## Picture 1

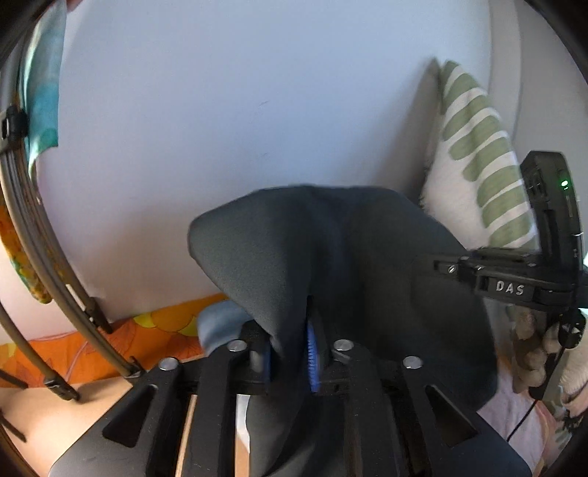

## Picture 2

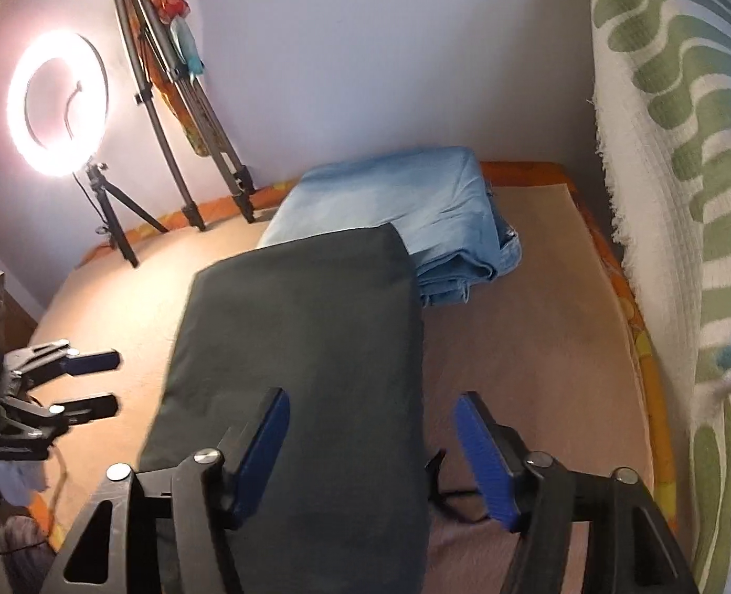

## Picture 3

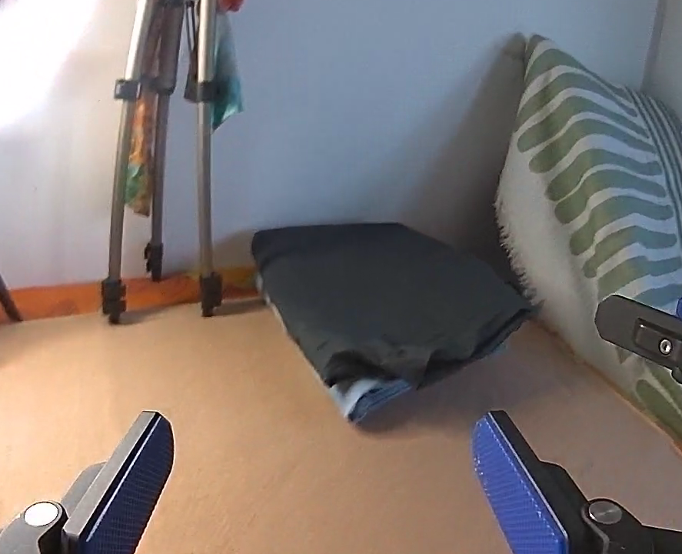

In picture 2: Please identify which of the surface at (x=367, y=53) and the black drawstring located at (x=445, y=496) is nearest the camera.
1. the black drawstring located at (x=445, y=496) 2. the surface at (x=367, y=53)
1

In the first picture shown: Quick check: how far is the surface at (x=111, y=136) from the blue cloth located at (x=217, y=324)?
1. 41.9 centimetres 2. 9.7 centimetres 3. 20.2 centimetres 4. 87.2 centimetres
3

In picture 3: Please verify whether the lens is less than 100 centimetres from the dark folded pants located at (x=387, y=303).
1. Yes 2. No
1

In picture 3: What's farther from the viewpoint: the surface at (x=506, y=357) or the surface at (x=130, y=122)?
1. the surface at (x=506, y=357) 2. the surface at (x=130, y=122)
1

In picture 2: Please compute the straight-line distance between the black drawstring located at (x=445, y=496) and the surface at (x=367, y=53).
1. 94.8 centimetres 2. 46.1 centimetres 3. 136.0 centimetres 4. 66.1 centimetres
2

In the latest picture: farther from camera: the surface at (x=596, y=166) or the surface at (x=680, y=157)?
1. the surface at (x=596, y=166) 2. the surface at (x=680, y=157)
2

